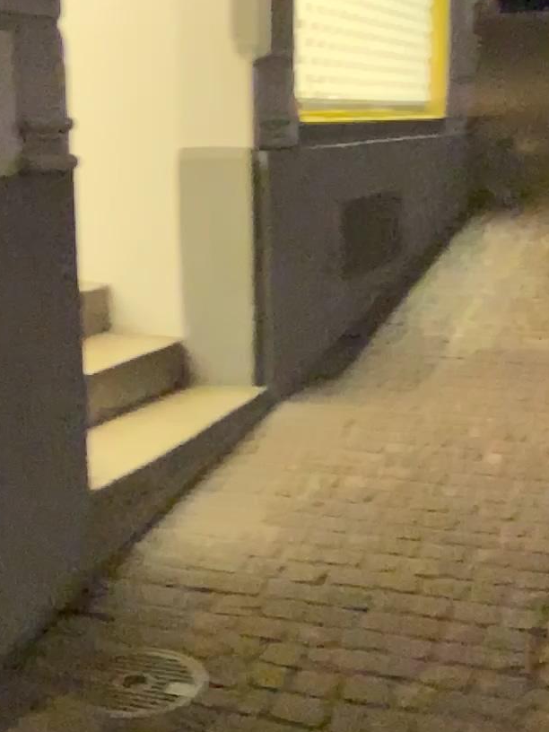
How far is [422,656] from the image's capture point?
294cm

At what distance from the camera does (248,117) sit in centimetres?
447

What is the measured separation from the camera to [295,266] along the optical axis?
4.74m

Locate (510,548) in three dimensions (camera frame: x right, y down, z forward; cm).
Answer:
(58, 45, 346)

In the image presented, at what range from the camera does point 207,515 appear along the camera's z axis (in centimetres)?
368

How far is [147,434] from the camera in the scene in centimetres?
399

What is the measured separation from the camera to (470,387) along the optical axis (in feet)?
15.4

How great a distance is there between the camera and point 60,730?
2.65 m

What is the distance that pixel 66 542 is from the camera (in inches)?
123

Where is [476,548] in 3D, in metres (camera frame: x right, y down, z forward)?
(0.50, 0.45, 3.47)

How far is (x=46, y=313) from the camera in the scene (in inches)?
120
